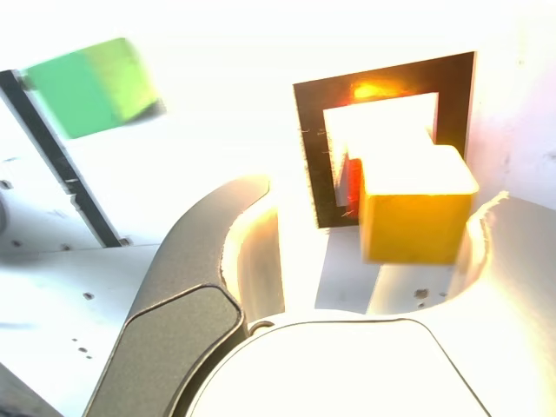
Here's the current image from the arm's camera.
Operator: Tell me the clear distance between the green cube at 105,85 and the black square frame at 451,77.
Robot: 85 mm
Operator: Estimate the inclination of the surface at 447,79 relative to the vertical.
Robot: 90 deg
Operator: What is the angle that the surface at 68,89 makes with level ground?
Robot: 1 deg
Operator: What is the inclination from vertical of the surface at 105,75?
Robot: 2 deg
